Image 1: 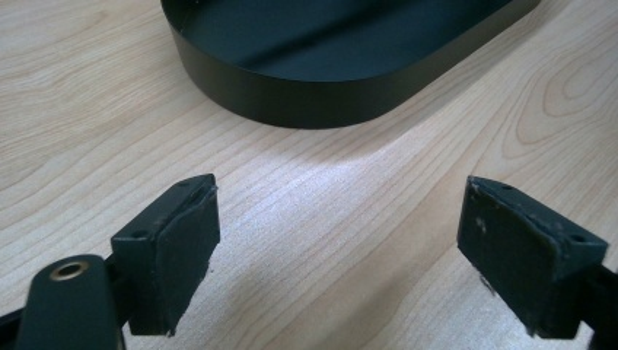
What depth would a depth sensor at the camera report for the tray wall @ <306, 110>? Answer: 5.6 inches
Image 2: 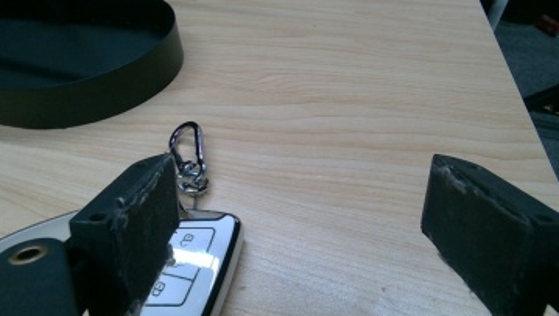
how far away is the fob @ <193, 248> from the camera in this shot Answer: 5.2 inches
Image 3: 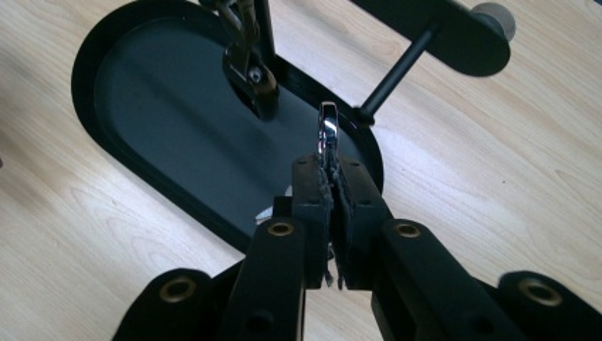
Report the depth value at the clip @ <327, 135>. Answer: 4.5 inches
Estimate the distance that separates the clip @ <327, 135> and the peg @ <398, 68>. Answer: 1.3 inches
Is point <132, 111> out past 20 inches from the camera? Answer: no
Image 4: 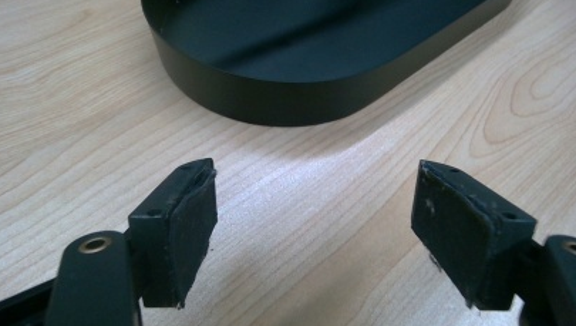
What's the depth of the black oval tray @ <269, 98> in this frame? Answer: 5.4 inches
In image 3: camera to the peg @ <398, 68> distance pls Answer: 3.9 inches
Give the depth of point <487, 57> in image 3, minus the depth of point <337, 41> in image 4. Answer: -3.6 inches
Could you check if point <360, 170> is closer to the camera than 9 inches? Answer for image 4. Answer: yes
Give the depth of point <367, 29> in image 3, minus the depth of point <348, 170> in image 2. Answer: 4.8 inches
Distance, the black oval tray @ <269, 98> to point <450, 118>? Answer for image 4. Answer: 3.9 inches
